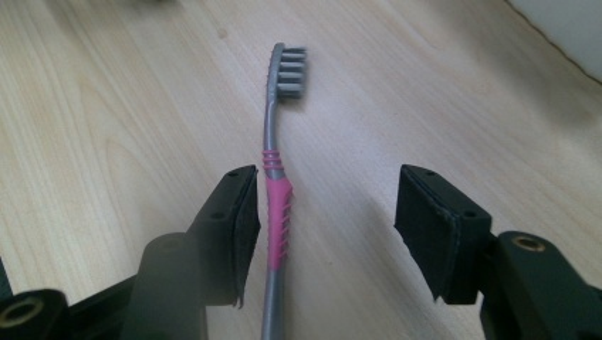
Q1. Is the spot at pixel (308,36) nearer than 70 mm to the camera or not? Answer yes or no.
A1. no

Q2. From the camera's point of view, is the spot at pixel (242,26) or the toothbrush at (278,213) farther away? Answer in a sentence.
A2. Between the toothbrush at (278,213) and the spot at pixel (242,26), the greater distance from the camera belongs to the spot at pixel (242,26).

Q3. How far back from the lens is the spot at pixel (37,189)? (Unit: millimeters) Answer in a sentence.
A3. The range from the camera to the spot at pixel (37,189) is 154 mm.

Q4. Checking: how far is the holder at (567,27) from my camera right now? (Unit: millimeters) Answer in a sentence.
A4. The holder at (567,27) lies at roughly 133 mm from the camera.

